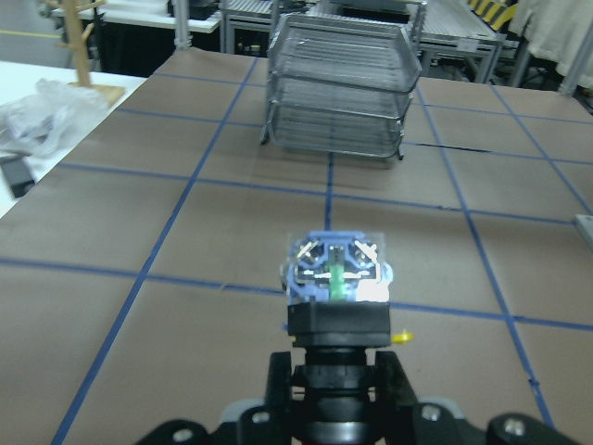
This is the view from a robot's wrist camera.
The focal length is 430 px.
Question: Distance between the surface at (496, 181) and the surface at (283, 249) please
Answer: Approximately 19.0 inches

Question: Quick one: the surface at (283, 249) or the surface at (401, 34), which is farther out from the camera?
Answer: The surface at (401, 34)

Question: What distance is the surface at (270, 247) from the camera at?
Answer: Approximately 24.7 inches

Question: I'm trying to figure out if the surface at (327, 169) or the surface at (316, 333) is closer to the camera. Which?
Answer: The surface at (316, 333)

